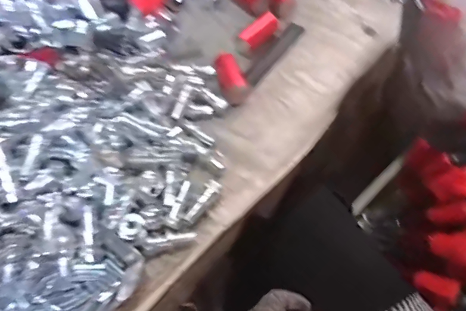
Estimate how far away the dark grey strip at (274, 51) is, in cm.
55.9
